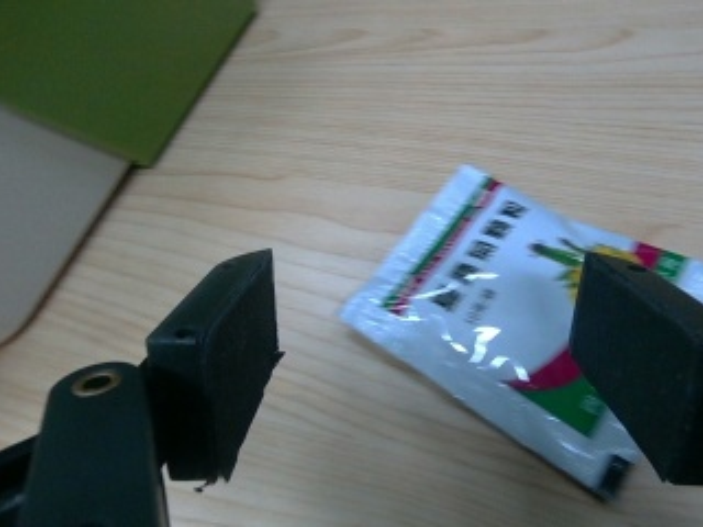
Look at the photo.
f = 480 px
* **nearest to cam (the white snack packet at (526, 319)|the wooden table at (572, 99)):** The white snack packet.
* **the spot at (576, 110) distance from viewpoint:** 17.1 cm.
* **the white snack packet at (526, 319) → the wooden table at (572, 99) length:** 9.4 cm.
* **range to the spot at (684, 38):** 17.7 cm.
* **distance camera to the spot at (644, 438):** 7.3 cm.
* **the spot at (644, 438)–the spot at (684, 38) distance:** 17.5 cm.
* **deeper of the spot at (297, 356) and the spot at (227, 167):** The spot at (227, 167).
